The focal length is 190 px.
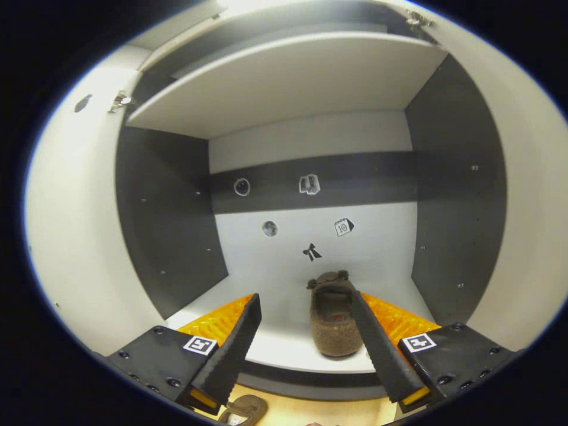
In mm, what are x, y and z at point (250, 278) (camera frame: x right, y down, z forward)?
(-96, 203, 486)

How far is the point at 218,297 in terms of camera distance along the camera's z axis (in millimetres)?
388

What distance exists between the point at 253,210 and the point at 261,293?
0.23m

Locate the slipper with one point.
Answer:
[332,319]

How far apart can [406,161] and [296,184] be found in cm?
24.9

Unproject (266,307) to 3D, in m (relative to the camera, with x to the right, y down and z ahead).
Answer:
(-0.040, 0.214, 0.335)

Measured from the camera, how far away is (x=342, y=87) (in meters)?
0.23

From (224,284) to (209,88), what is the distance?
493 millimetres

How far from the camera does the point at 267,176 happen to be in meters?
0.43

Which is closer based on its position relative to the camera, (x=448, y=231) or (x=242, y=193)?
(x=448, y=231)

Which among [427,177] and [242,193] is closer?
[427,177]

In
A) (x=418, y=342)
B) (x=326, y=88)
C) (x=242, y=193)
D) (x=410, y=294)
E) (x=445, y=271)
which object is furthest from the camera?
(x=242, y=193)

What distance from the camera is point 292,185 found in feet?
1.36

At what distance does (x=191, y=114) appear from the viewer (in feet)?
0.90

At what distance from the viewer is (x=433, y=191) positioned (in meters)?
0.23

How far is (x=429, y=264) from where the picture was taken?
248 mm

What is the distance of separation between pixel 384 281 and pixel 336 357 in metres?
0.25

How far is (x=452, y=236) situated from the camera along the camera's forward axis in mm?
172
